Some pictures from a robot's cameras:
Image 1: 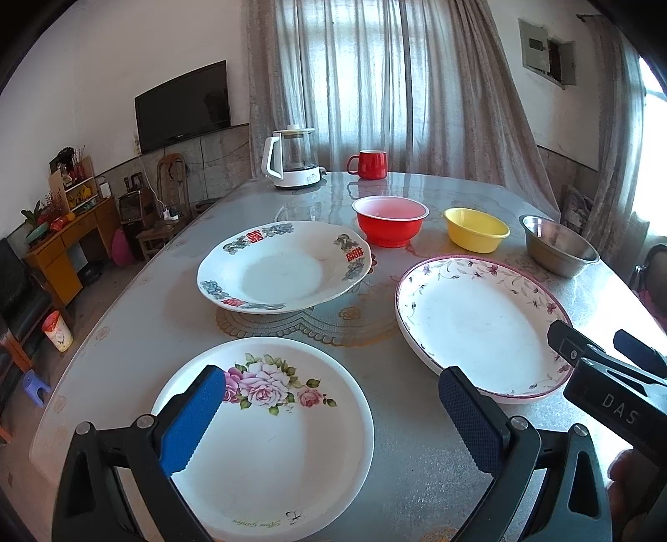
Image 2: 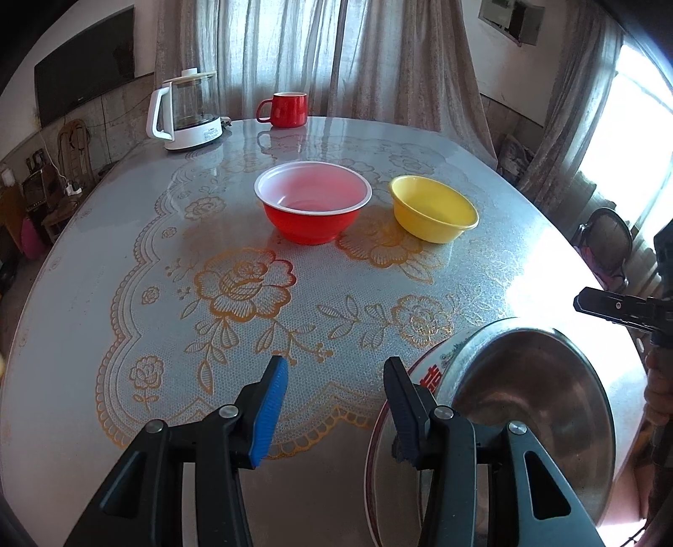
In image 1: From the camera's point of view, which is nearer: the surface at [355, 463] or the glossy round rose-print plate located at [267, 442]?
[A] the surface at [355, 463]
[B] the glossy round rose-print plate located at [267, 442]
A
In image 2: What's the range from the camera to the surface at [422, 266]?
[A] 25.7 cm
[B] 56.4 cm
A
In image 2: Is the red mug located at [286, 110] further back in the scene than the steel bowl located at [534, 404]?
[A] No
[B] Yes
B
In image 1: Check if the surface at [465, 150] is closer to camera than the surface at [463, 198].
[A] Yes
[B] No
B
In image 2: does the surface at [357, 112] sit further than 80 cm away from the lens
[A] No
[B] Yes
B
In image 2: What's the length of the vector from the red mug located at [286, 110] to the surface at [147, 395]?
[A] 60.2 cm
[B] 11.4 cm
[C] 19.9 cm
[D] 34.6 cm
A
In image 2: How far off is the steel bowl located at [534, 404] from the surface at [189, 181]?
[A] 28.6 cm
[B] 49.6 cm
B
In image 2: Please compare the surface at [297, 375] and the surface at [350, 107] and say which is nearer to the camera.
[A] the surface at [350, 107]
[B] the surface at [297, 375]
B
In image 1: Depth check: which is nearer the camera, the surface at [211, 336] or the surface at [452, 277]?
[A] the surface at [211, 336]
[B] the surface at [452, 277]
A
